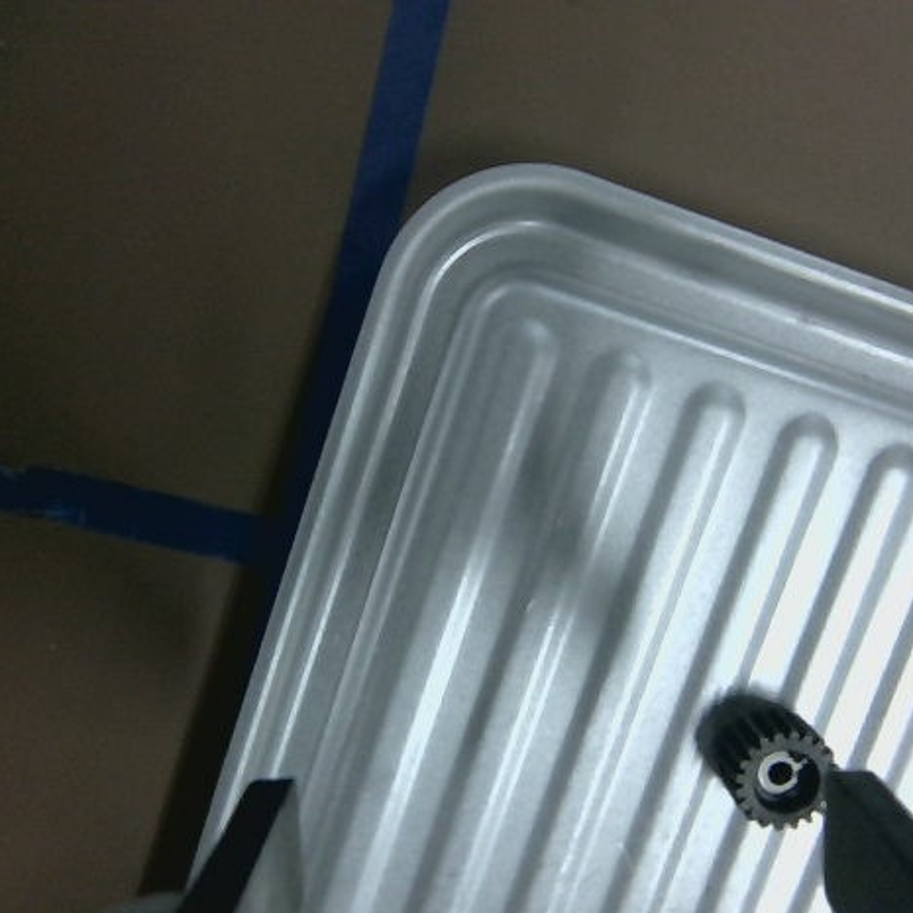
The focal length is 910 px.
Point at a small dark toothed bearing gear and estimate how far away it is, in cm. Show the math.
Position in the image: (766, 754)
Endpoints: (727, 787), (808, 727)
Span in pixels = √((808 - 727)² + (787 - 727)²) = 101 px
Actual span ≈ 2.0 cm
Depth = focal length · actual span / span in pixels = 910 · 2.0 / 101 = 18.0 cm
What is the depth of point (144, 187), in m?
0.165
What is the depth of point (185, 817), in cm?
18.1
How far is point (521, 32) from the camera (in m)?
0.167
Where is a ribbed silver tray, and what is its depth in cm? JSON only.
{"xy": [656, 460], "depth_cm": 17.8}
